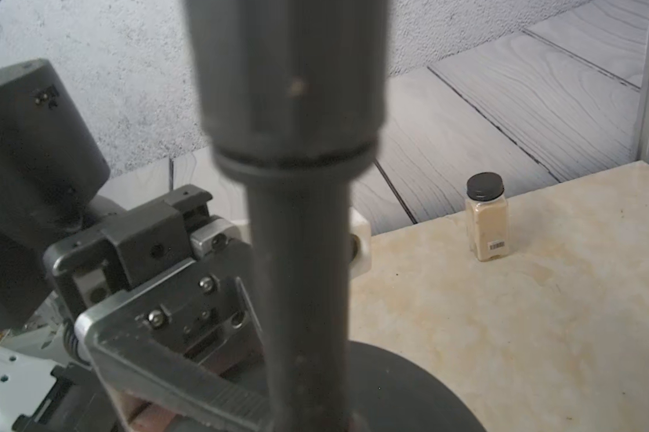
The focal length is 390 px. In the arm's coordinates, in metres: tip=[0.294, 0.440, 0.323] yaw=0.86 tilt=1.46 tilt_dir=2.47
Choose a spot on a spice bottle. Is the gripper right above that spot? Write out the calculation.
Spice bottle: pixel (486, 204)
Spot straight below the gripper: below the image
Offset right in the image: about 0.151 m
Offset up in the image: about 0.355 m
Image right, in the arm's axes = (cos(yaw), sin(yaw)) = (cos(0.86), sin(0.86)) = (0.652, 0.758)
Image up, in the arm's axes = (-sin(yaw), cos(yaw)) = (-0.758, 0.652)
Move = offset right * image right + offset up * image up = 0.151 * (0.652, 0.758) + 0.355 * (-0.758, 0.652) = (-0.171, 0.346) m
New position = tip + move = (0.294, 0.440) + (-0.171, 0.346) = (0.123, 0.786) m
Length of the move = sqrt((-0.171)^2 + 0.346^2) = 0.386 m
Lined up (within 0.02 m)? 0.386 >= 0.02, so no
